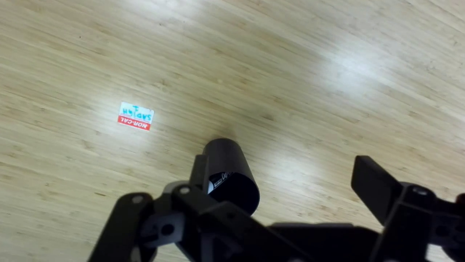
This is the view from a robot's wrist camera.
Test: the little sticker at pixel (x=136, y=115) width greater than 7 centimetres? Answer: No.
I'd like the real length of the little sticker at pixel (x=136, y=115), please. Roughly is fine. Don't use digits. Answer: Five centimetres.
